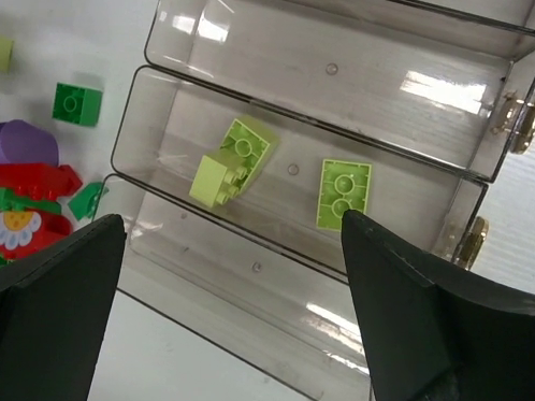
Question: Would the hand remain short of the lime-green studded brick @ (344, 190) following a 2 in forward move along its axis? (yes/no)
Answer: yes

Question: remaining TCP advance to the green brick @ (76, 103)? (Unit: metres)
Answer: 0.187 m in the pointing direction.

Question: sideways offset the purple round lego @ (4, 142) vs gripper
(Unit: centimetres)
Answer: From here, 18.6 cm to the left.

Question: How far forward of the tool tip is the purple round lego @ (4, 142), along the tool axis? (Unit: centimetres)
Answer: Approx. 14.9 cm.

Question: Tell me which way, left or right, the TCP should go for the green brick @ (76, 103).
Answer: For the green brick @ (76, 103), it's left.

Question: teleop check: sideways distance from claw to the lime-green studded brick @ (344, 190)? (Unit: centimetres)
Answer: Probably 7.1 cm to the right.

